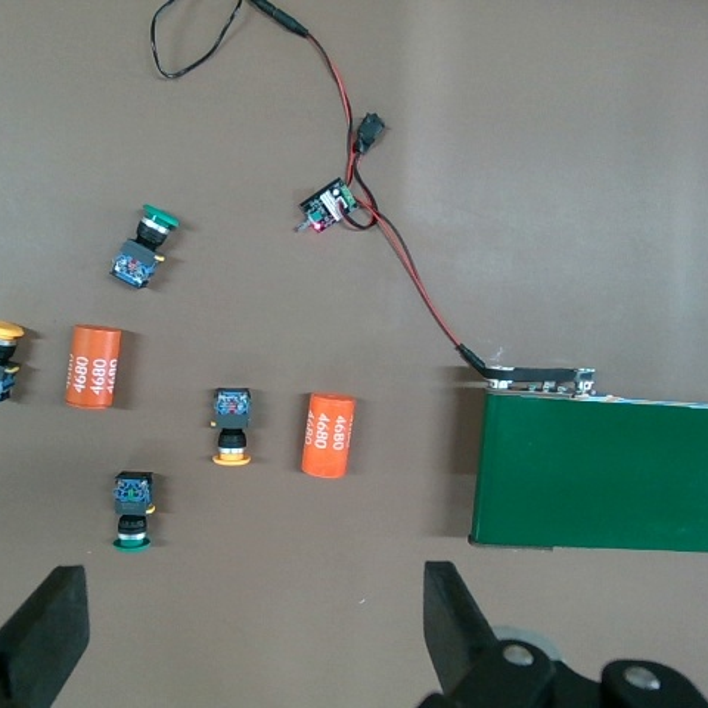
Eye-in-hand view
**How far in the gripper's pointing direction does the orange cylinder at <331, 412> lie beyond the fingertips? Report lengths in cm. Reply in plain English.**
About 40.3 cm.

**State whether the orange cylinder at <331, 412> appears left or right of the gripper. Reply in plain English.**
I'd say right.

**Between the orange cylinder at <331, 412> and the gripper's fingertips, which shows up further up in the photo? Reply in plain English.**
In the photo, the orange cylinder at <331, 412> appears further up.

